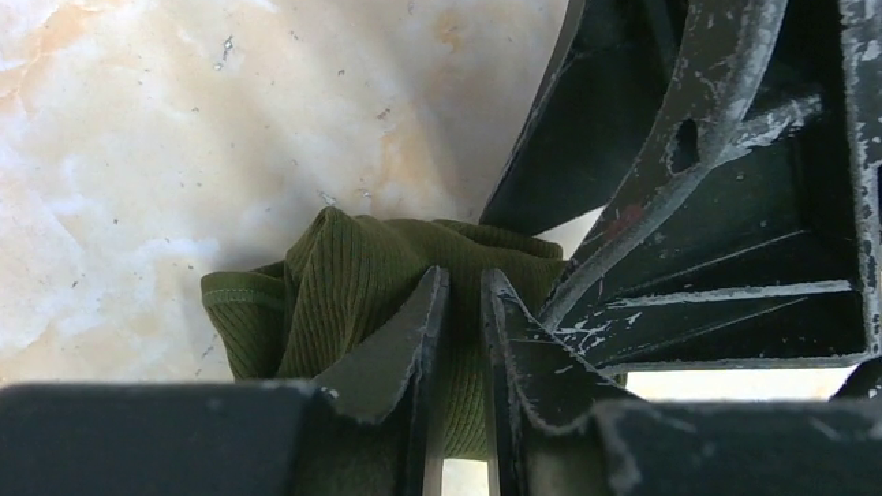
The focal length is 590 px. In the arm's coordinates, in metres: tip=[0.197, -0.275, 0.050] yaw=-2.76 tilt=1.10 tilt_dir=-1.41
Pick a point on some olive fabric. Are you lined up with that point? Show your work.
Olive fabric: at (294, 310)
Going straight down, the gripper lands at: (458, 286)
Gap right in the image: about -0.039 m
Gap up in the image: about -0.006 m
Image right, in the arm's axes = (cos(yaw), sin(yaw)) = (cos(-2.76), sin(-2.76)) = (-0.928, -0.372)
Image up, in the arm's axes = (-sin(yaw), cos(yaw)) = (0.372, -0.928)
Move = gap right * image right + gap up * image up = -0.039 * (-0.928, -0.372) + (-0.006) * (0.372, -0.928) = (0.034, 0.020) m
New position = tip + move = (0.197, -0.275) + (0.034, 0.020) = (0.231, -0.255) m
Length of the move = sqrt(0.034^2 + 0.020^2) = 0.039 m
Lined up (within 0.02 m)? 0.039 >= 0.02, so no
